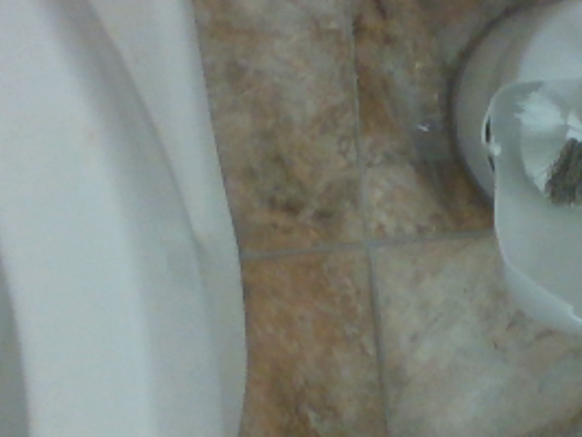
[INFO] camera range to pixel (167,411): 41.2 centimetres
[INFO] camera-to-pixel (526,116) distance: 65.7 centimetres
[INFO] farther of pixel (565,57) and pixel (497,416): pixel (497,416)
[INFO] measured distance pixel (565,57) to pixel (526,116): 7.6 centimetres
